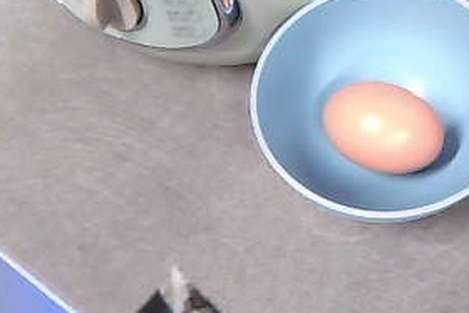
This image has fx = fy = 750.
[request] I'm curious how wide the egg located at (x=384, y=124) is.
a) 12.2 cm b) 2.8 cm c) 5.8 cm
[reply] c
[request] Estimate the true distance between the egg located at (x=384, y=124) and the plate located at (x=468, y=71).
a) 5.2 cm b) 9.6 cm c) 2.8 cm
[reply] a
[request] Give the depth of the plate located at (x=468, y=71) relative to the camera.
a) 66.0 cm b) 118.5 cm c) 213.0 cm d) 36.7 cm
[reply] d
